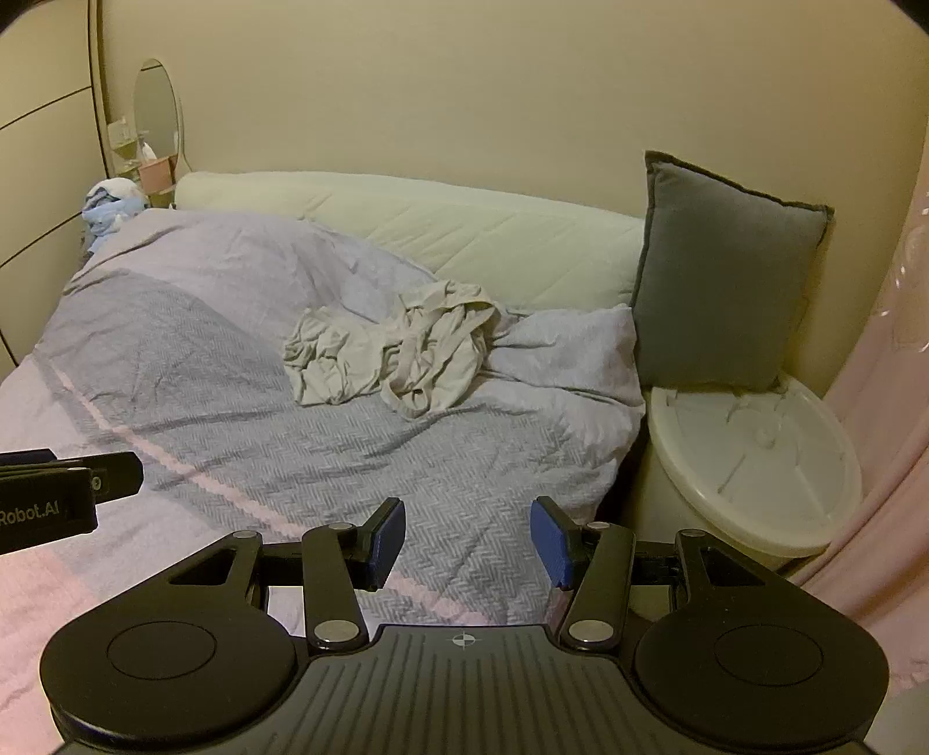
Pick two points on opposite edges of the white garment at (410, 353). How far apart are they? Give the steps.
Real size ≈ 36.8 cm
Endpoints: (290, 379), (490, 336)
Size in pixels = sqrt((490 - 290)^2 + (379 - 336)^2) = 205 px
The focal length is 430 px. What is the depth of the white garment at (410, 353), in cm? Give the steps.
Distance from the camera = focal length * real size / size in pixels = 430 * 36.8 / 205 = 77.2 cm
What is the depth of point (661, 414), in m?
0.664
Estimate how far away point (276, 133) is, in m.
0.898
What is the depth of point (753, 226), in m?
0.538
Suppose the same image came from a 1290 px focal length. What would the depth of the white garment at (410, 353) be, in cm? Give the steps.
Distance from the camera = focal length * real size / size in pixels = 1290 * 36.8 / 205 = 231.6 cm
